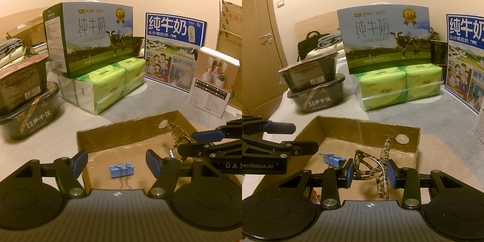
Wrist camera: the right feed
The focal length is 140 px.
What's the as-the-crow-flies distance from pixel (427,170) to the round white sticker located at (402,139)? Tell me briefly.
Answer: The estimated distance from the round white sticker located at (402,139) to pixel (427,170) is 7.3 centimetres.
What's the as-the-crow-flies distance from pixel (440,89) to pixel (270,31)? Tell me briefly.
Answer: The estimated distance from pixel (270,31) to pixel (440,89) is 167.0 centimetres.
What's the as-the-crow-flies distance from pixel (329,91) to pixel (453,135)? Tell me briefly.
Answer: The estimated distance from pixel (453,135) to pixel (329,91) is 36.1 centimetres.
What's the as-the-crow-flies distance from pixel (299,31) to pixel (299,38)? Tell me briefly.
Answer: The estimated distance from pixel (299,38) to pixel (299,31) is 8.0 centimetres.
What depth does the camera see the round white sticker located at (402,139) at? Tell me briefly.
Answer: The camera is separated from the round white sticker located at (402,139) by 24.0 centimetres.
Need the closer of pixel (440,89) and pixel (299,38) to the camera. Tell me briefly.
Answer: Checking pixel (440,89) against pixel (299,38), the one with less depth is pixel (440,89).
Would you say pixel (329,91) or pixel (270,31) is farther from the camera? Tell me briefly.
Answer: Comparing how far pixel (329,91) and pixel (270,31) are from the camera, the farther is pixel (270,31).
